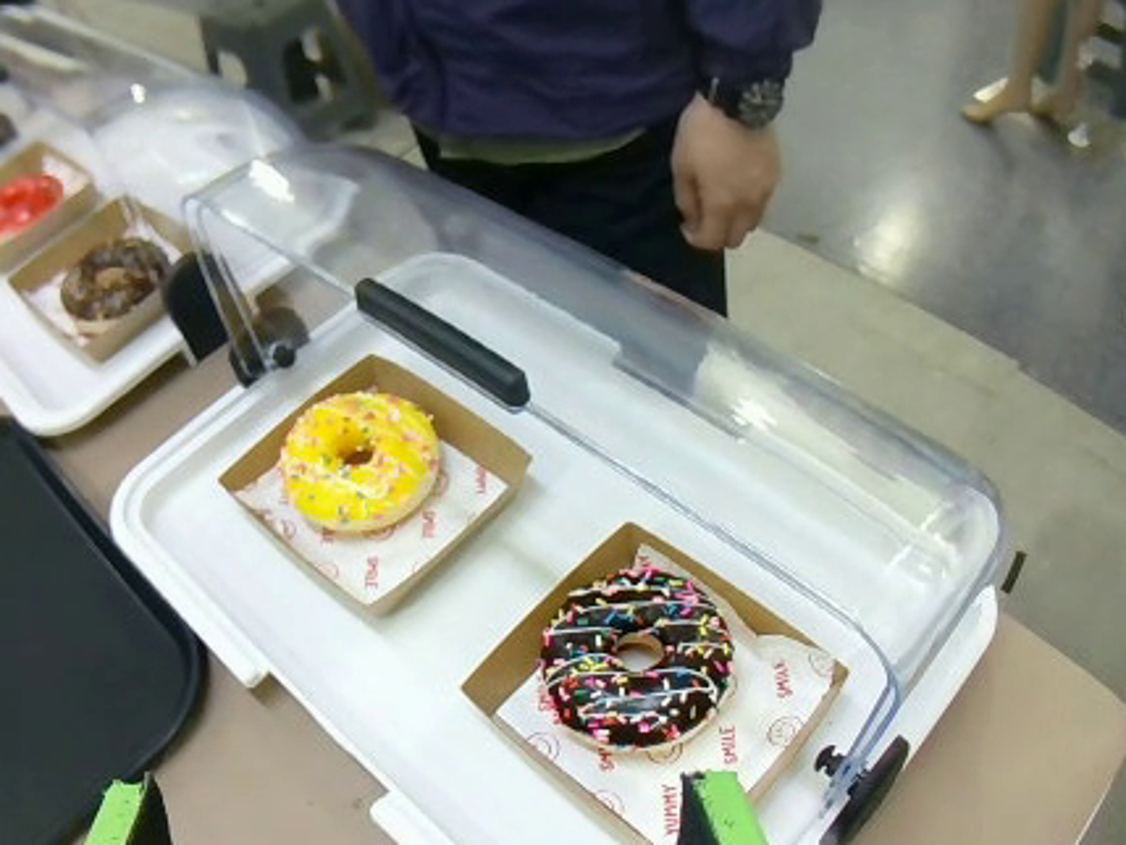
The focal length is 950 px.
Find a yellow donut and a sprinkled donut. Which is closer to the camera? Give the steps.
Yellow donut: pixel (363, 452), depth ≈ 56.1 cm
Sprinkled donut: pixel (649, 610), depth ≈ 45.5 cm
Comparison: 45.5 < 56.1
Answer: sprinkled donut
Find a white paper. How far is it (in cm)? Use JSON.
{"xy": [783, 675], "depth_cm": 44.3}
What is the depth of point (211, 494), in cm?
58.5
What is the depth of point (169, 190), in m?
0.571
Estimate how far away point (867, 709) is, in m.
0.432
